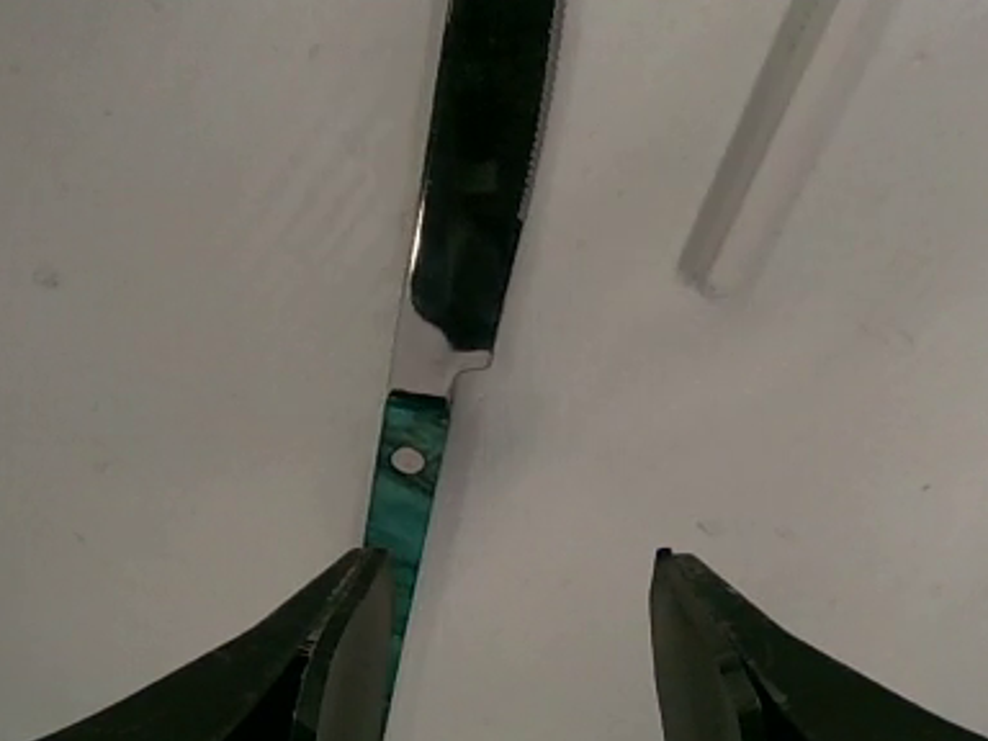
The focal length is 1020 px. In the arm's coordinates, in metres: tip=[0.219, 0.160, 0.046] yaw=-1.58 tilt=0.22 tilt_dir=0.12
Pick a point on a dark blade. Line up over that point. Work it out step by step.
Dark blade: pixel (487, 124)
Spot straight below the gripper: (525, 399)
Error right in the image ~ -0.005 m
Error up in the image ~ 0.052 m
Image right, in the arm's axes = (cos(yaw), sin(yaw)) = (cos(-1.58), sin(-1.58)) = (-0.009, -1.000)
Image up, in the arm's axes = (-sin(yaw), cos(yaw)) = (1.000, -0.009)
Move = error right * image right + error up * image up = -0.005 * (-0.009, -1.000) + 0.052 * (1.000, -0.009) = (0.052, 0.005) m
Target = tip + move = (0.219, 0.160) + (0.052, 0.005) = (0.271, 0.165) m
Length of the move = sqrt(0.052**2 + 0.005**2) = 0.052 m
Lined up before moving (within 0.02 m)? 0.052 >= 0.02, so no
